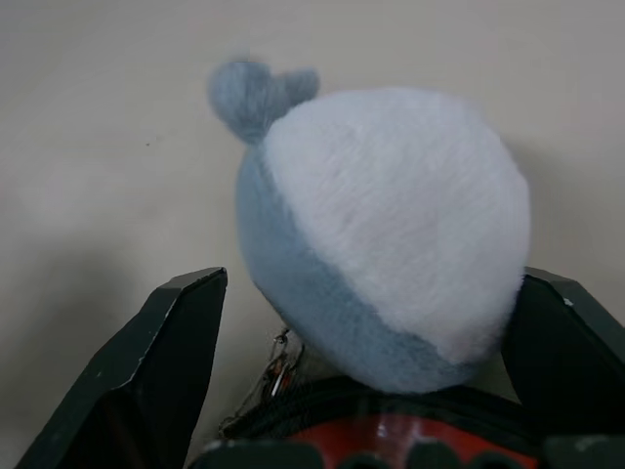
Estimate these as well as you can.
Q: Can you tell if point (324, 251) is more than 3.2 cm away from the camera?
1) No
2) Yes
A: 2)
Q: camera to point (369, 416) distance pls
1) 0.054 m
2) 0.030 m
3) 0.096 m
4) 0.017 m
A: 3)
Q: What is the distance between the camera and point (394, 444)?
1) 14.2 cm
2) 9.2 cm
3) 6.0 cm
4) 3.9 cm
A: 2)
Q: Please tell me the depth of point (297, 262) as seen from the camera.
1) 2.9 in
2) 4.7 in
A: 1)
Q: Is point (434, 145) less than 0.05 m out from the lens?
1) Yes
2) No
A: 2)
